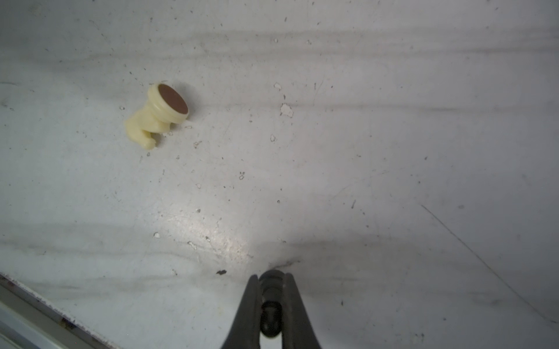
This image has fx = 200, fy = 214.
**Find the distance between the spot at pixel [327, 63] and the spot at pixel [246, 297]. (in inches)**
5.0 inches

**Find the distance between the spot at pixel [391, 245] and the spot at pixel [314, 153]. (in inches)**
2.6 inches

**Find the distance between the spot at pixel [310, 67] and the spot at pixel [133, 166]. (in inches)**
5.2 inches

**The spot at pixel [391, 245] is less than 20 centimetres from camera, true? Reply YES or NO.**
YES

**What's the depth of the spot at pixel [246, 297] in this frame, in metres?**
0.078 metres

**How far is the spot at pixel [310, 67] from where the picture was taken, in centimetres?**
12.2 centimetres

